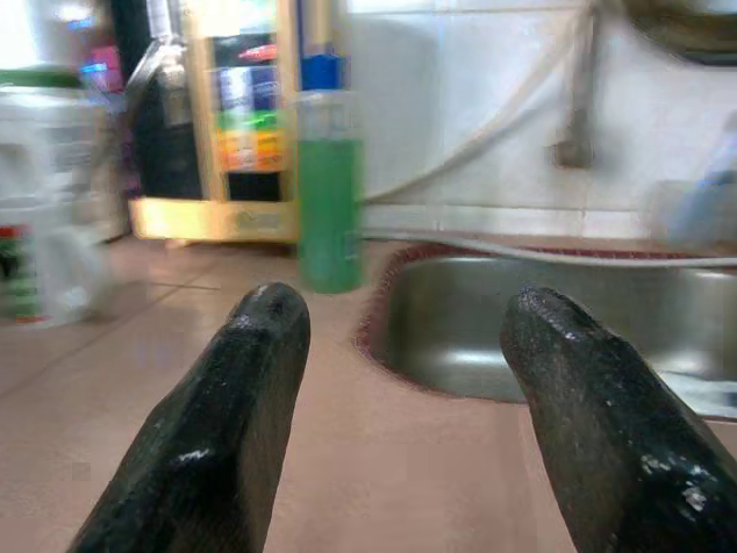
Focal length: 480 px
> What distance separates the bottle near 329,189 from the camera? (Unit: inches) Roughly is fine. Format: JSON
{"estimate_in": 15}
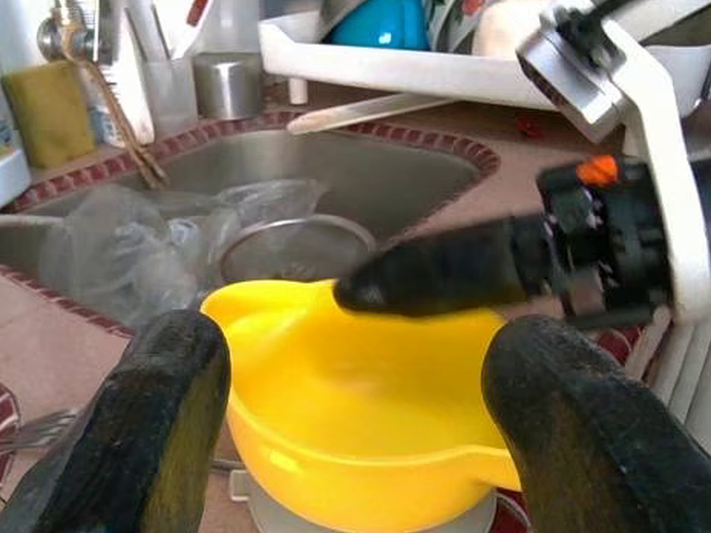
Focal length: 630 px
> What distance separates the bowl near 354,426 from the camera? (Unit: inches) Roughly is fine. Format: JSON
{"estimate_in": 10}
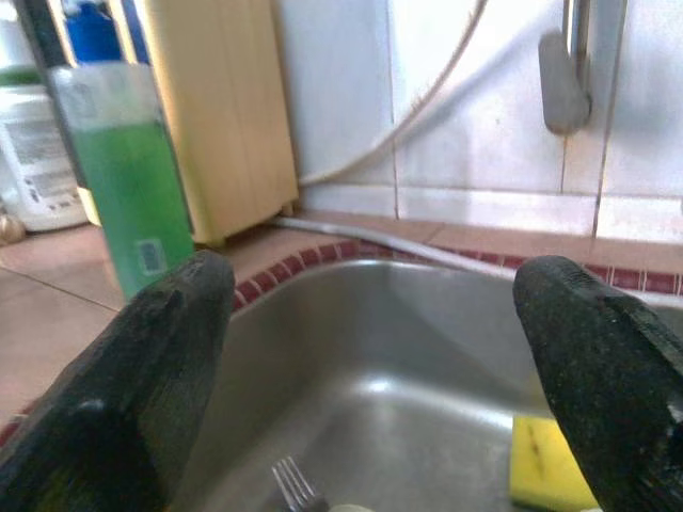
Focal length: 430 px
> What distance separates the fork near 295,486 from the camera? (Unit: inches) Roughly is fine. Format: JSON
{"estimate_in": 13}
